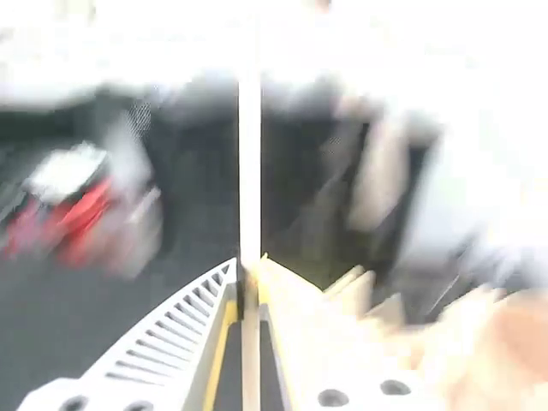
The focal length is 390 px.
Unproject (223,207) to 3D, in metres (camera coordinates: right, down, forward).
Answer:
(-0.066, 0.011, 0.630)

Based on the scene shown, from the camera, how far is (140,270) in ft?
1.850

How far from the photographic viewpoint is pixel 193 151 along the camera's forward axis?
1.988 feet

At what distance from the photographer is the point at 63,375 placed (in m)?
0.395

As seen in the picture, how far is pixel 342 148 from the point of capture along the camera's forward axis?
2.043 feet

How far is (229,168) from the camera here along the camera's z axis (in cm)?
60.0

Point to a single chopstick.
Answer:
(249, 171)

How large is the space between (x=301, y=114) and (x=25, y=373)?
453 mm

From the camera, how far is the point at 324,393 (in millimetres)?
74

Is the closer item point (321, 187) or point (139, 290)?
point (139, 290)

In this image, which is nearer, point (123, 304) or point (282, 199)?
point (123, 304)

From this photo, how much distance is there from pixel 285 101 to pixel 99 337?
37.7cm

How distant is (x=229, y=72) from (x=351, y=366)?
1.571ft

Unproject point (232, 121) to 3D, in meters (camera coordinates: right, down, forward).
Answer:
(-0.045, -0.112, 0.546)

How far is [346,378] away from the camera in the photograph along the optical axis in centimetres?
7.7

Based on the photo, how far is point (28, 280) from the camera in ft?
1.750

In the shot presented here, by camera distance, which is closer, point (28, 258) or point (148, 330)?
point (148, 330)
